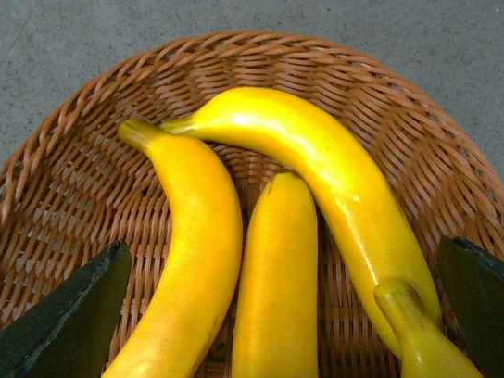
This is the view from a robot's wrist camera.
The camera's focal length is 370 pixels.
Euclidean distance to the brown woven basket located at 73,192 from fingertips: 15.0 cm
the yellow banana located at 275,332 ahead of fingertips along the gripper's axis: 2.9 cm
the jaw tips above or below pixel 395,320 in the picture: above
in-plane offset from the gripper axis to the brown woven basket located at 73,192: left by 10.4 cm; down by 4.8 cm
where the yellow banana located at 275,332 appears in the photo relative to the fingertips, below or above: below
